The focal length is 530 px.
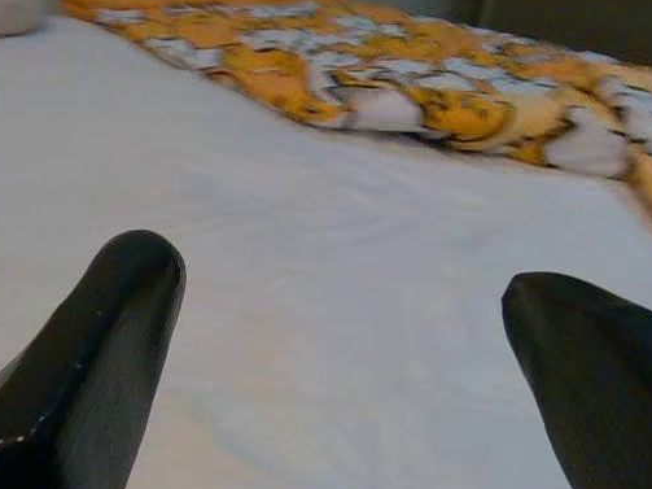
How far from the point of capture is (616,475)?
0.243 ft

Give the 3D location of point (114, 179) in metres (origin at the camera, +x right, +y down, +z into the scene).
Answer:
(-0.198, -0.060, 0.485)

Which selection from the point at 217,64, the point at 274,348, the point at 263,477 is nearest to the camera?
the point at 263,477

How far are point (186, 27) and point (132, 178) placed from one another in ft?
1.86

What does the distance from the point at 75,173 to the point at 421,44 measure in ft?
2.49

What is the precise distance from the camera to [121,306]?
7.3 cm

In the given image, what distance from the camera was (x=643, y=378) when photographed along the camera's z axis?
0.226ft

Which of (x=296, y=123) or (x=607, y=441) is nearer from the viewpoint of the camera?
(x=607, y=441)

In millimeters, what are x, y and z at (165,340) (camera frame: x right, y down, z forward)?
(-30, 18, 97)

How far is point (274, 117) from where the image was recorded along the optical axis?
656mm

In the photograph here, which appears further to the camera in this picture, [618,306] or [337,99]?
[337,99]

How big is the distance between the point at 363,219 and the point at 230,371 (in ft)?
0.69

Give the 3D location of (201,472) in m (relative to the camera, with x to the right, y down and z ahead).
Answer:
(-0.060, 0.110, 0.252)

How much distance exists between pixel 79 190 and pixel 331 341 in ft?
0.92

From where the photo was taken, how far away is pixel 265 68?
2.568 feet

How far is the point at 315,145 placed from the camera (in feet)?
1.95

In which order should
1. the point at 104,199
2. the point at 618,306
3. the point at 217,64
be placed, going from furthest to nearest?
the point at 217,64
the point at 104,199
the point at 618,306

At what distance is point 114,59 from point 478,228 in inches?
24.32

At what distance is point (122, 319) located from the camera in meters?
0.07

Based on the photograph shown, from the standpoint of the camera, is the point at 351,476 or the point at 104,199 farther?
the point at 104,199

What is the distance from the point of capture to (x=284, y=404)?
292 mm

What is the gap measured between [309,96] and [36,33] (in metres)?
0.53

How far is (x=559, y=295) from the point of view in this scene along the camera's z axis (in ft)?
0.29
